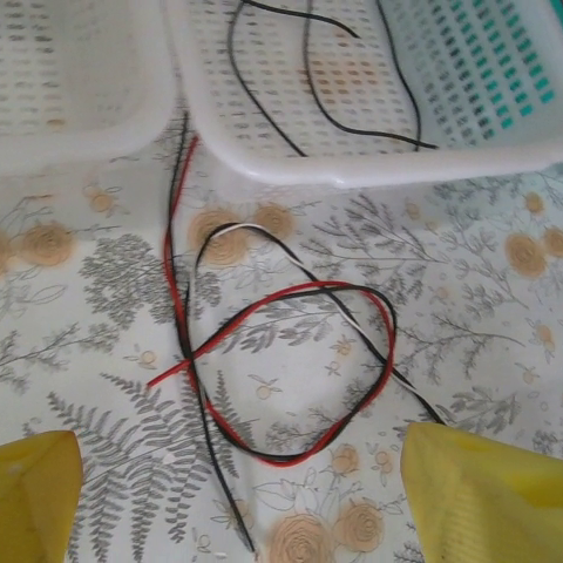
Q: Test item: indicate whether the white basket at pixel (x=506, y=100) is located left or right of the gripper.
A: Right
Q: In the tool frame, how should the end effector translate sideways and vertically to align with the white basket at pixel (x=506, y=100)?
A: 19.3 cm to the right, then 4.8 cm up
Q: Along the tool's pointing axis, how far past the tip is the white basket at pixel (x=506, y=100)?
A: About 27.9 cm
